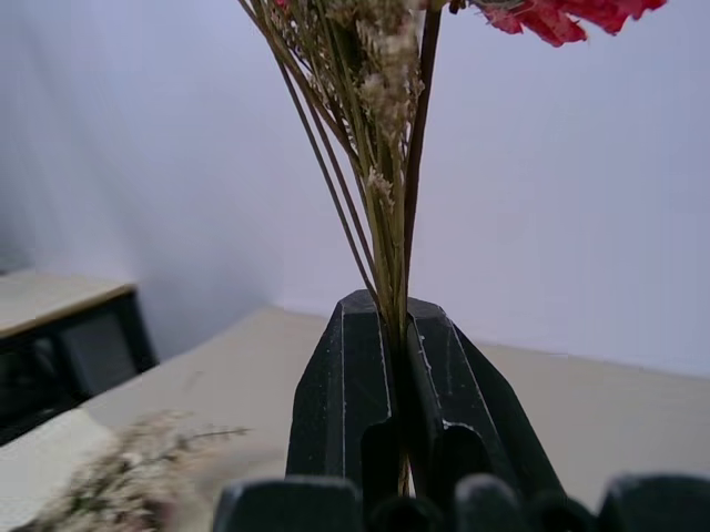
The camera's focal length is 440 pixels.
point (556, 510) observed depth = 1.9 in
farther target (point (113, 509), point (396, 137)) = point (113, 509)
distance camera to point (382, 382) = 2.5 in
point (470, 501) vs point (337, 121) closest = point (470, 501)
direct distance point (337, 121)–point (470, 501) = 2.5 in
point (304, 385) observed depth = 2.7 in
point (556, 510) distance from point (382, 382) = 1.0 in
